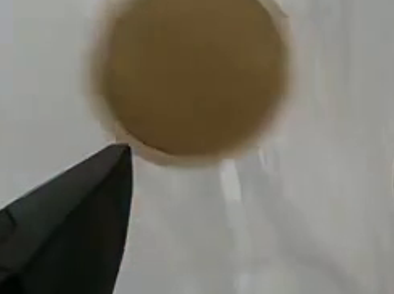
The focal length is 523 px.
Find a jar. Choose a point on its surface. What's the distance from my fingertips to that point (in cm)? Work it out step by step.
Where the fingertips would meet: at (270, 171), depth ≈ 11.0 cm
Jar: at (193, 66), depth ≈ 14.7 cm
Forward = object depth - fingertip depth = 14.7 - 11.0 = 3.7 cm
Right of the fingertips ≈ -1.8 cm
Down from the fingertips ≈ -2.3 cm
Straight-line distance = √(forward² + right² + down²) = √(3.7² + (-1.8)² + (-2.3)²) = 4.7 cm
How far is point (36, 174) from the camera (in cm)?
25.5
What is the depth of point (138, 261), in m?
0.264
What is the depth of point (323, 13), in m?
0.266
